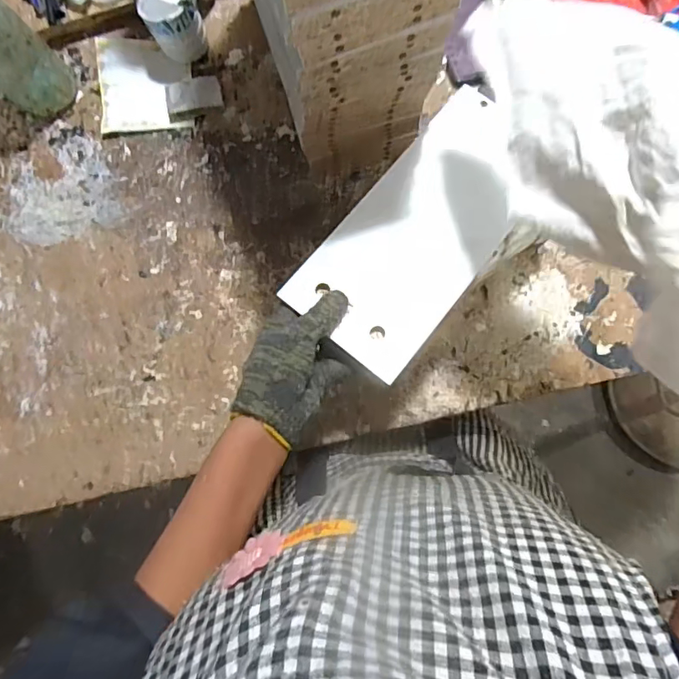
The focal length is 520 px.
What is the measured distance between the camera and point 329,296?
45.5 centimetres

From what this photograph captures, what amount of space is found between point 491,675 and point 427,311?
12.11 inches

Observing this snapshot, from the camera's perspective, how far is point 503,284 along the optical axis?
583 millimetres

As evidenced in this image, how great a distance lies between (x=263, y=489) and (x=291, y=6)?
1.126 feet

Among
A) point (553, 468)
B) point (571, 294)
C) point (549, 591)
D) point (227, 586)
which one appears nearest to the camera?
point (549, 591)

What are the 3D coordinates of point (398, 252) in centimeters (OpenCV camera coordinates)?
(5.7, -8.4, 48.5)

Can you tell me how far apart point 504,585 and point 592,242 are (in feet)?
0.77

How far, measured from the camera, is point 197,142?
2.082 feet

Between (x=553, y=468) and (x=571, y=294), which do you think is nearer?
(x=571, y=294)

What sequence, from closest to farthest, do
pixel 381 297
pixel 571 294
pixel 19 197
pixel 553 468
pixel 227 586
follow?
pixel 227 586
pixel 381 297
pixel 571 294
pixel 19 197
pixel 553 468

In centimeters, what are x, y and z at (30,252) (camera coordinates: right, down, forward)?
(-36.3, -10.6, 62.6)

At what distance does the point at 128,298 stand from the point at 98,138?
0.21 meters

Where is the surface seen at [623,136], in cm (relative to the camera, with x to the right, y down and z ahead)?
(18.7, -13.4, 32.2)

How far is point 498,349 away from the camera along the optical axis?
0.57 metres

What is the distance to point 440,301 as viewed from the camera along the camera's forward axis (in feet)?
1.56

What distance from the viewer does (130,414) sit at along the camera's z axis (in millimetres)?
596

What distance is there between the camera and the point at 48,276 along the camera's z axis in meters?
0.62

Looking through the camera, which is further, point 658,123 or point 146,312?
point 146,312

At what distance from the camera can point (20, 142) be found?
25.16 inches

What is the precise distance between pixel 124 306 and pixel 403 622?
499mm

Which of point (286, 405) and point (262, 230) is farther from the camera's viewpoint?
point (262, 230)

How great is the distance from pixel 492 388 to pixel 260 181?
0.36 m

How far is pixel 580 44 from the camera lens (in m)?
0.34
